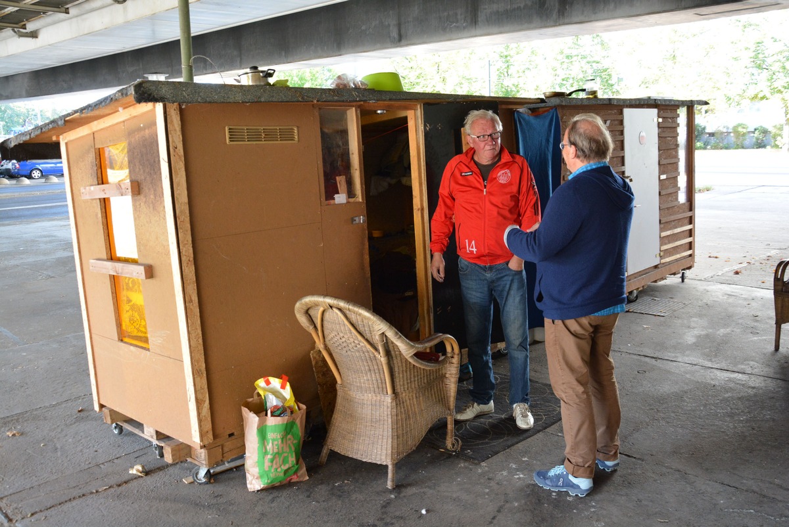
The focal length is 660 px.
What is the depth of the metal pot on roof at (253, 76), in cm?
417.6
